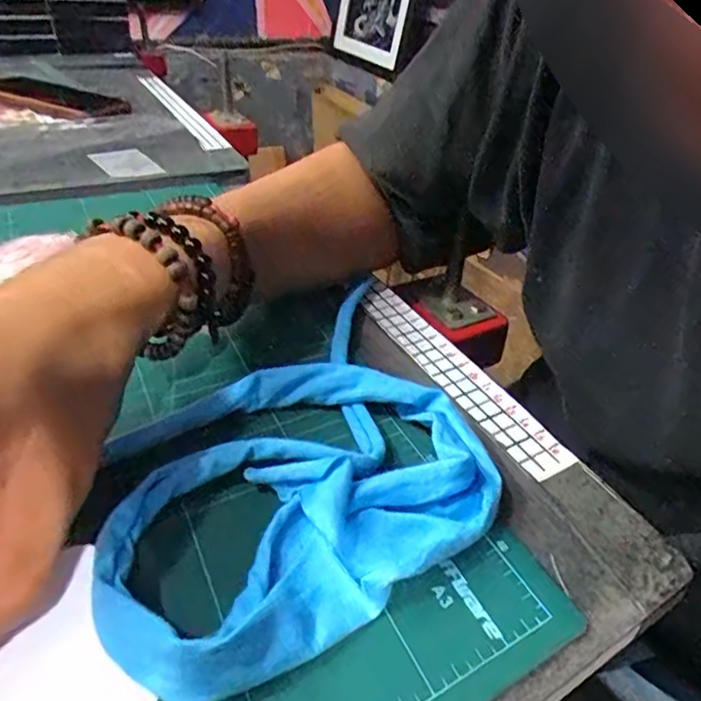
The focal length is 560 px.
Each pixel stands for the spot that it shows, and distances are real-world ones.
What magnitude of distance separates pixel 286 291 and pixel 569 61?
1.258m

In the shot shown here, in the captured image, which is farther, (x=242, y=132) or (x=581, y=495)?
(x=242, y=132)

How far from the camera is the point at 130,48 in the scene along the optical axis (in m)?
0.956

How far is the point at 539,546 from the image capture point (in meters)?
0.224

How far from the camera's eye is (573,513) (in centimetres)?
23.7

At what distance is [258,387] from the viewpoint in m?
0.268

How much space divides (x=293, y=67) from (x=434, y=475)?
1.913 m

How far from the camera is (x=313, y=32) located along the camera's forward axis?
1.871 meters

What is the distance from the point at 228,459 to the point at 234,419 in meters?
0.034

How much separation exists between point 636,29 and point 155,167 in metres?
1.230

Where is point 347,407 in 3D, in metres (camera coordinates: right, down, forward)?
(-0.001, 0.027, 0.271)

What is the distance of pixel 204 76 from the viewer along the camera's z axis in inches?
65.20

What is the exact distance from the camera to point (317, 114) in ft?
5.893

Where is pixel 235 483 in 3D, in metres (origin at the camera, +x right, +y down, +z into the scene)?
(-0.047, 0.054, 0.239)

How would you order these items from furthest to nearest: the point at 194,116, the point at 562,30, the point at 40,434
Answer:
the point at 562,30 → the point at 194,116 → the point at 40,434

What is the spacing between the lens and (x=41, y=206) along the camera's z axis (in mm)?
457

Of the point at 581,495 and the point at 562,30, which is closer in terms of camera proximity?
the point at 581,495

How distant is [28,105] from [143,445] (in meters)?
0.589

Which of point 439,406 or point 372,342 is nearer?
point 439,406

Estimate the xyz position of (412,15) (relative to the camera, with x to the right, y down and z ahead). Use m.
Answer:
(0.170, -0.914, 1.440)

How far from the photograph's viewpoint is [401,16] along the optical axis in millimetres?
1467

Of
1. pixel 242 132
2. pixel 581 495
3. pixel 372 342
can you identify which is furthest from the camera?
pixel 242 132

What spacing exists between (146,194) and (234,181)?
92mm
